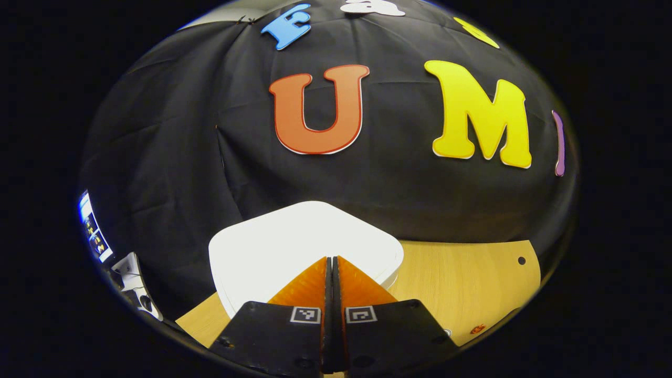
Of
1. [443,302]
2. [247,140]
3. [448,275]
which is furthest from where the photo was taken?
[247,140]

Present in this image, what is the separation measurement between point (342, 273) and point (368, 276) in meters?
0.019

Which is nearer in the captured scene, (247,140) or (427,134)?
(427,134)

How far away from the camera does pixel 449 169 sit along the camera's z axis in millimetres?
342

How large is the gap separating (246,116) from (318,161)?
12.83 inches

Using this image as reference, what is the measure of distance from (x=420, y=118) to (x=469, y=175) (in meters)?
0.205

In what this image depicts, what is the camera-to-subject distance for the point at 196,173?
49.4cm

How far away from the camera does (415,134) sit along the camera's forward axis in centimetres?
34.0

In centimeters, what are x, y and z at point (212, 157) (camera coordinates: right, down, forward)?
(-48.9, -16.3, 52.7)

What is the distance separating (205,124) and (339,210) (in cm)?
65.4

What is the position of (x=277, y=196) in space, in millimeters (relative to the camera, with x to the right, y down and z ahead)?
(-202, 9, 572)

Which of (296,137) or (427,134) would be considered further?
(296,137)

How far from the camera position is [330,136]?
0.411 meters

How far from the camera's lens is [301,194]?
1.723 ft

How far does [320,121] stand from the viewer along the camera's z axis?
404mm

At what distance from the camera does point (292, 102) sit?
0.403m

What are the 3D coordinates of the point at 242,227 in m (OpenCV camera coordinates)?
(-0.139, 0.057, 0.221)

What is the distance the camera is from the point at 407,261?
457mm

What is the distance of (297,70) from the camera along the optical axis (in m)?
0.362

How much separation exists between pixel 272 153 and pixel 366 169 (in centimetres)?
29.5

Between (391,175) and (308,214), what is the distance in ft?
0.814

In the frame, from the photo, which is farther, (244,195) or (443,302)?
(244,195)

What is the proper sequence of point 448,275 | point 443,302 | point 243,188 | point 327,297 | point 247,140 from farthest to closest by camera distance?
point 243,188
point 247,140
point 448,275
point 443,302
point 327,297
